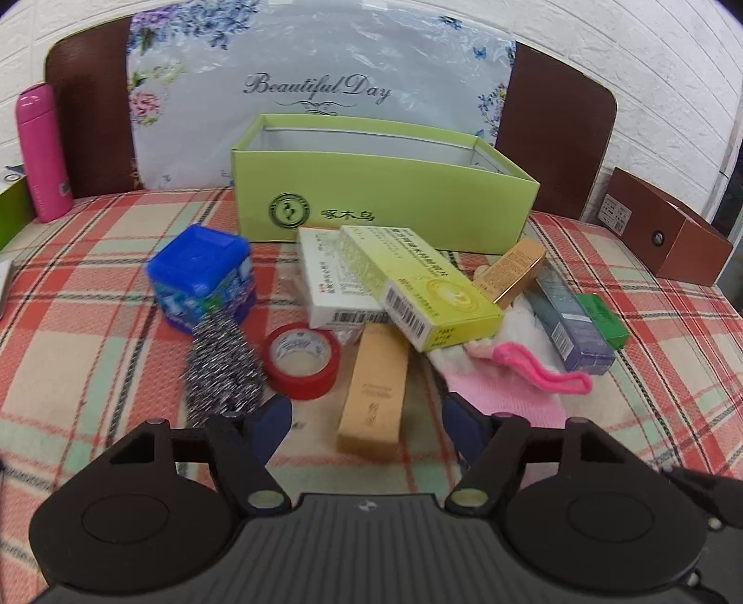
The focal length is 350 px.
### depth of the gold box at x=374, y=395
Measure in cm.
Approximately 18 centimetres.

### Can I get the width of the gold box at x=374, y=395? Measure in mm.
30 millimetres, roughly.

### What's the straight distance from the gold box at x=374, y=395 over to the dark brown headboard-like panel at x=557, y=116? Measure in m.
About 0.47 metres, straight-line.

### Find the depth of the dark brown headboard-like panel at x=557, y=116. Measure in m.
Somewhere near 0.38 metres.

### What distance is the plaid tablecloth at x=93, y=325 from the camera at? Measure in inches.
Its depth is about 8 inches.

